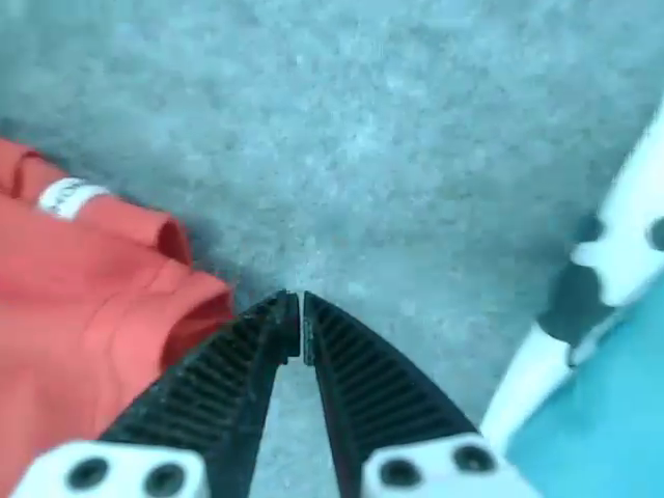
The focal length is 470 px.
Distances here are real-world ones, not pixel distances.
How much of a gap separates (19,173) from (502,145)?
122 mm

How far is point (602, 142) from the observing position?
0.383 ft

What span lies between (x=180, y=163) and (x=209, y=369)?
56 millimetres

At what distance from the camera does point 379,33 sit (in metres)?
0.108

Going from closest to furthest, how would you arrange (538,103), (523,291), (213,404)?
(213,404)
(538,103)
(523,291)

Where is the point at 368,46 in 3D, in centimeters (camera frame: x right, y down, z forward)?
(1.0, -4.6, 10.9)

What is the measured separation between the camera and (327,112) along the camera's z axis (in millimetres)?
117

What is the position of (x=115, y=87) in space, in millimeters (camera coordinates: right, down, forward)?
(-52, -38, 117)

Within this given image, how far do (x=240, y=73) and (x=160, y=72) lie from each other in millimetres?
20

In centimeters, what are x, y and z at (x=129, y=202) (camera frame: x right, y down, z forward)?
(-5.5, -1.1, 13.1)

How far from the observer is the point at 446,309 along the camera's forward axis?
0.142 meters

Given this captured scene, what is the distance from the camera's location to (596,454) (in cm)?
12.0

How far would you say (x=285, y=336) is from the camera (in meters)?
0.125

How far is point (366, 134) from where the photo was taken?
11.9 centimetres

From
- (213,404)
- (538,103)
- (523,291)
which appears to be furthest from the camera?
(523,291)

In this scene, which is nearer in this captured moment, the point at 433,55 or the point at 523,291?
the point at 433,55

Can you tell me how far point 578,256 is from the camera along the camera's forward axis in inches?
4.91

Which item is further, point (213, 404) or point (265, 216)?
point (265, 216)

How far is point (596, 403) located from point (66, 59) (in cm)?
15.7

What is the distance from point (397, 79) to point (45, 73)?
3.40 inches

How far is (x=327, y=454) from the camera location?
0.175 meters
